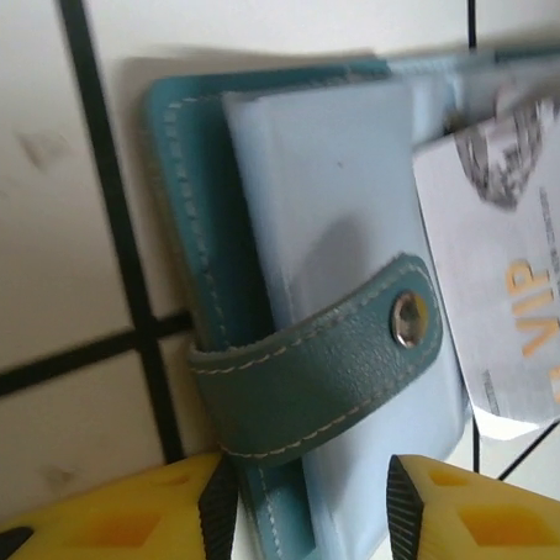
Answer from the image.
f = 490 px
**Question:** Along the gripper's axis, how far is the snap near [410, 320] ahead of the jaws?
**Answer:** 0.8 cm.

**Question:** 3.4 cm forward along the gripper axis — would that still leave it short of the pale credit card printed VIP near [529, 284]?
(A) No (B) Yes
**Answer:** B

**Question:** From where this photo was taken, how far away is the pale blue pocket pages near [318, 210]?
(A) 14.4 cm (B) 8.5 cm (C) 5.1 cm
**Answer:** B

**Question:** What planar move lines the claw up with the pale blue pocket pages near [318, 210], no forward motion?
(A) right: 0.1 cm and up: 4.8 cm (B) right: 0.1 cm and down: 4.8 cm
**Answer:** A

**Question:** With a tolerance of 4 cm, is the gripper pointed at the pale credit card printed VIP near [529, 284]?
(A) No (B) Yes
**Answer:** A

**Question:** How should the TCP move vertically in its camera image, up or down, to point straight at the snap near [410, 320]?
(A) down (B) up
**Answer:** B

